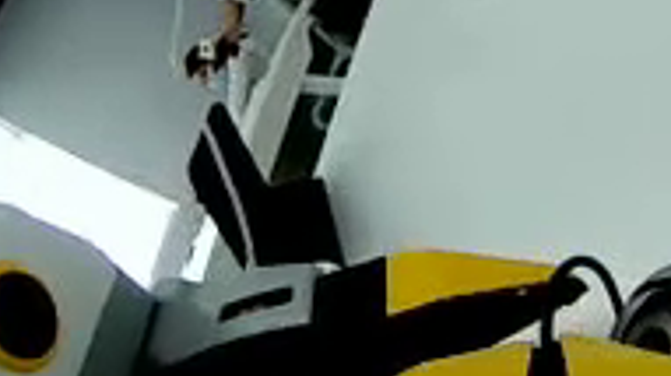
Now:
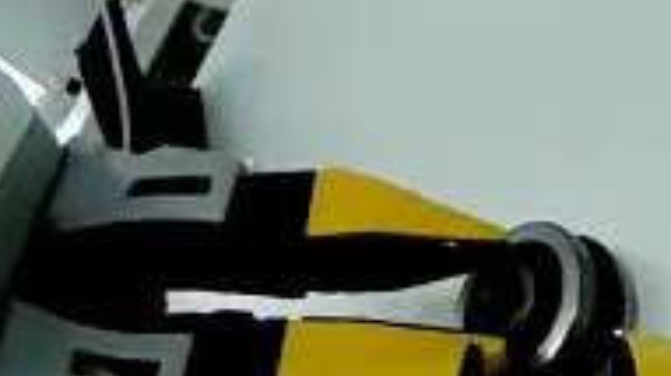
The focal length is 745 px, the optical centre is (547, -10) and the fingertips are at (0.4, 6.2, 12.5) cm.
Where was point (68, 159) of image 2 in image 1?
[158, 303]
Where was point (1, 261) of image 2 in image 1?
out of view
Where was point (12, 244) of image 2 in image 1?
out of view
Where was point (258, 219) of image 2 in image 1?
[342, 312]
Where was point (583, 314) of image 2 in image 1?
out of view
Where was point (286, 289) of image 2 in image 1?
out of view
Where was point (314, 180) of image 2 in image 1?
[386, 265]
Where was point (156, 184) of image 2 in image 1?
[243, 304]
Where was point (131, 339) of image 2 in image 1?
out of view
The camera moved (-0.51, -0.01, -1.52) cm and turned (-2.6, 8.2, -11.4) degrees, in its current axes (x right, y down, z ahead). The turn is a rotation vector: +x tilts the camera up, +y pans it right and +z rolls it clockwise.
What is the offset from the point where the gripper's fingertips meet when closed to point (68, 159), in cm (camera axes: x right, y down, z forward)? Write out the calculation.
In image 1: (158, 303)
Lens distortion: too large to triangulate
Estimated depth ≈ 17.3 cm
Right of the camera ≈ -13.4 cm
Down from the camera ≈ 4.7 cm
Offset = (right, down, depth) − fingertips = (-13.4, 4.7, 17.3) − (0.4, 6.2, 12.5) = (-13.8, -1.5, 4.8) cm
Between the fingers? no
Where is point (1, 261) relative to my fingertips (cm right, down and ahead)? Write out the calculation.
In image 1: out of view, so can't triangulate
Estimated depth ≈ 13.7 cm
Right of the camera ≈ -13.3 cm
Down from the camera ≈ 6.6 cm
Offset = (right, down, depth) − fingertips = (-13.3, 6.6, 13.7) − (0.4, 6.2, 12.5) = (-13.7, 0.4, 1.2) cm
Between the fingers? no
